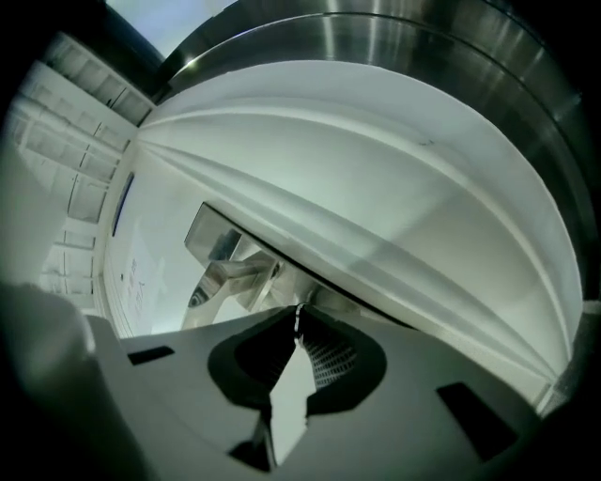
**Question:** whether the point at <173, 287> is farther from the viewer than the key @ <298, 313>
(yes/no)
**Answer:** Yes

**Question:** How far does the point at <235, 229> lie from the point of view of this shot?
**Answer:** 14.9 cm, roughly.

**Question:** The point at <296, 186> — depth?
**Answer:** 10.3 cm.

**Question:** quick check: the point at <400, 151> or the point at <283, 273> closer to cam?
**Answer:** The point at <400, 151>, I think.

